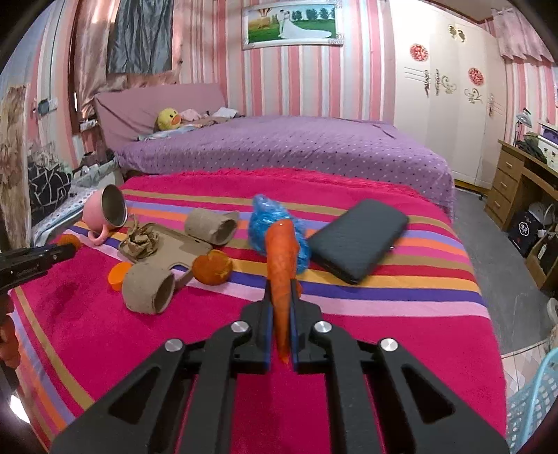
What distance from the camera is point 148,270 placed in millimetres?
183

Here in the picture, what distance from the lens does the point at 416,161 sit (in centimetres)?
76.5

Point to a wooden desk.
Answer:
(516, 185)

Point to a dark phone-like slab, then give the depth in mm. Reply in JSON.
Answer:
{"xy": [357, 239], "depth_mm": 236}

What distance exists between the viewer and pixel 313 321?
8.5 cm

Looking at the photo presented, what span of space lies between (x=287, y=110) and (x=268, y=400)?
117.33 inches

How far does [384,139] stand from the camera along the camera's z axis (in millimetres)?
1025

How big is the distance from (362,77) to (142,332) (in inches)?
117.42

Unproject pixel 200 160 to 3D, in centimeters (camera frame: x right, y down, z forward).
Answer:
(-41.6, -35.9, 103.1)

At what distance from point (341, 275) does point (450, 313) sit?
12.6 cm

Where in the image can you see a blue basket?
[534, 405]

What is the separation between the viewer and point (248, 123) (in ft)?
5.373

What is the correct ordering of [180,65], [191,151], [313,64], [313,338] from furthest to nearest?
[313,64] → [180,65] → [191,151] → [313,338]

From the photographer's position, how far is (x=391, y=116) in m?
1.870

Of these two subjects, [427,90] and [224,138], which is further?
[427,90]

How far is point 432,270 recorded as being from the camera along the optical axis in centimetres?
20.0

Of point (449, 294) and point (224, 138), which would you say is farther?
point (224, 138)

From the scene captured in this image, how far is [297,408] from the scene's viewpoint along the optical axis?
10.7cm

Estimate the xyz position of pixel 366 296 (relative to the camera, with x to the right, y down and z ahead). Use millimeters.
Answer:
(83, 64, 187)

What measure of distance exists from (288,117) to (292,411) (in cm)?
226.6

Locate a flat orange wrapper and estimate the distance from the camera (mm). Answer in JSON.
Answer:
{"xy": [281, 276], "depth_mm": 110}
